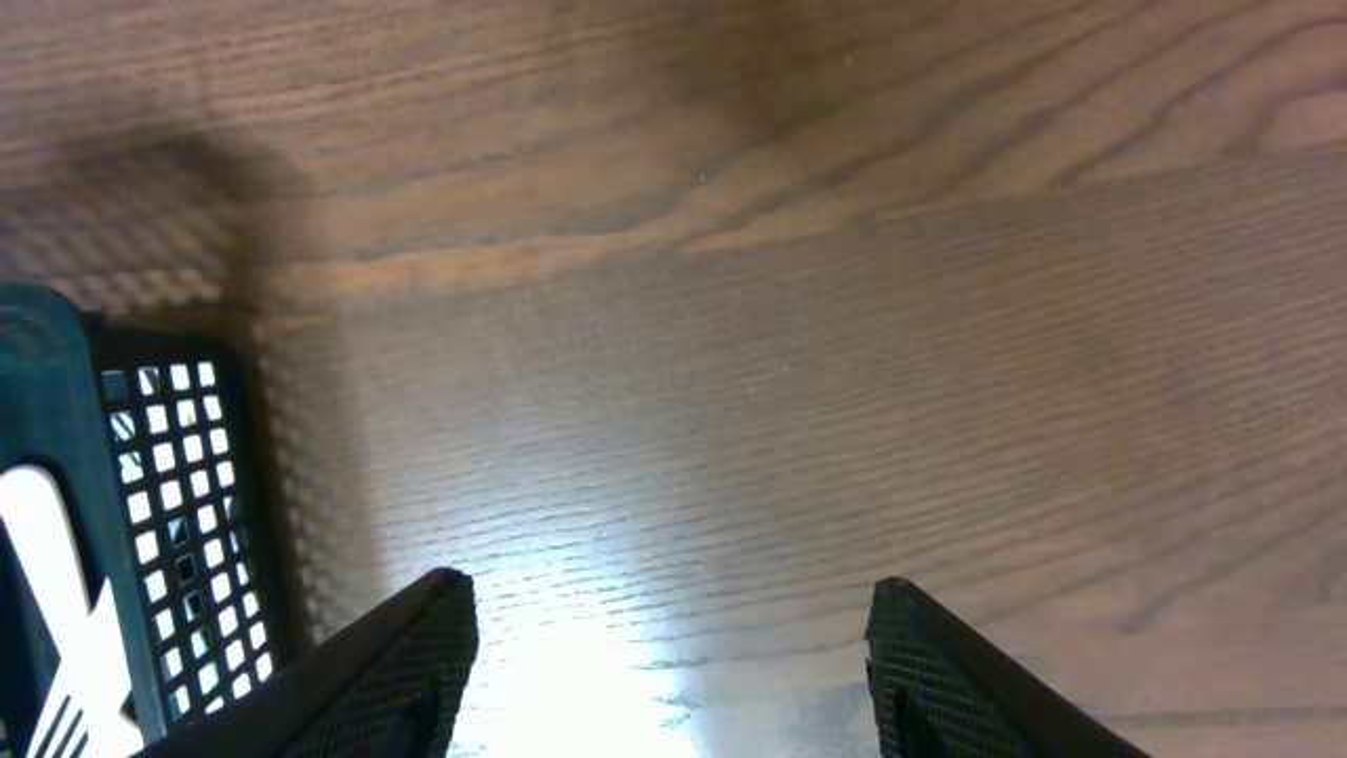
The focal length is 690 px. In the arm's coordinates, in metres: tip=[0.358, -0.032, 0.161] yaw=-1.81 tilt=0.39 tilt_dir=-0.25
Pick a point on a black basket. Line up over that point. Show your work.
Black basket: pixel (123, 401)
Spot straight below the gripper: (667, 446)
Offset right in the picture ≈ -0.159 m
Offset up in the picture ≈ 0.022 m
Picture right, in the arm's axes = (cos(yaw), sin(yaw)) = (cos(-1.81), sin(-1.81)) = (-0.237, -0.972)
Picture up, in the arm's axes = (-sin(yaw), cos(yaw)) = (0.972, -0.237)
Move = offset right * picture right + offset up * picture up = -0.159 * (-0.237, -0.972) + 0.022 * (0.972, -0.237) = (0.059, 0.149) m
New position = tip + move = (0.358, -0.032) + (0.059, 0.149) = (0.417, 0.117) m
Length of the move = sqrt(0.059^2 + 0.149^2) = 0.160 m
Lined up before the move (within 0.02 m)? 0.160 >= 0.02, so no
